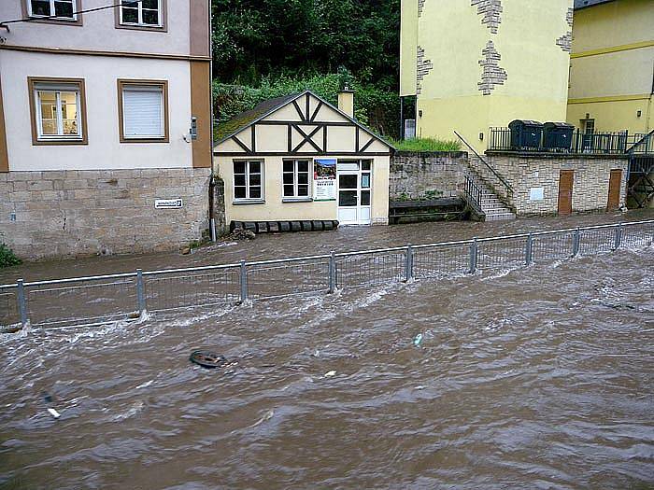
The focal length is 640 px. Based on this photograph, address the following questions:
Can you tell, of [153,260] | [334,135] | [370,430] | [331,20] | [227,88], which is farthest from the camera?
[331,20]

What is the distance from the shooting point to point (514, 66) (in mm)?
25797

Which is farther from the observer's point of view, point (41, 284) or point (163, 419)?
point (41, 284)

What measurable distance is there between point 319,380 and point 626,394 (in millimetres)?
3718

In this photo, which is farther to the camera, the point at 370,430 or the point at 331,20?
the point at 331,20

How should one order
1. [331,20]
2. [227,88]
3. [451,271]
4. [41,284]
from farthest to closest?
[331,20] → [227,88] → [451,271] → [41,284]

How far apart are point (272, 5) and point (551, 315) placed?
2384 cm

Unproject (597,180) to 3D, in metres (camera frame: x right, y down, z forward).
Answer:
(10.74, -2.56, 25.61)

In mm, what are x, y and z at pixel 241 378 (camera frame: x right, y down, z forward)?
(-1081, 1690, 8156)

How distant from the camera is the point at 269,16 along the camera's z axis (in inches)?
1197

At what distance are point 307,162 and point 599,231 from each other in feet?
29.4

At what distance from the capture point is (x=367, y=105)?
102ft

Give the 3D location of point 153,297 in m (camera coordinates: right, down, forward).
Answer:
(-2.73, 0.82, 10.16)

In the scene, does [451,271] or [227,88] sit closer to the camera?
[451,271]

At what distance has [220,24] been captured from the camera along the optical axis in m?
29.0

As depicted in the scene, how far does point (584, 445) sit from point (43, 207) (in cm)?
1314

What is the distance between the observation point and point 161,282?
10.2 metres

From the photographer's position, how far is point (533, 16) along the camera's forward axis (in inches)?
1021

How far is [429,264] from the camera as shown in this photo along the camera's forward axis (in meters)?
12.9

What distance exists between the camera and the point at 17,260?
15148 millimetres

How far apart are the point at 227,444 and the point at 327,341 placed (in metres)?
3.19

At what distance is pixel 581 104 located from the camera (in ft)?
104

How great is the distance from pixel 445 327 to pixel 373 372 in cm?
230
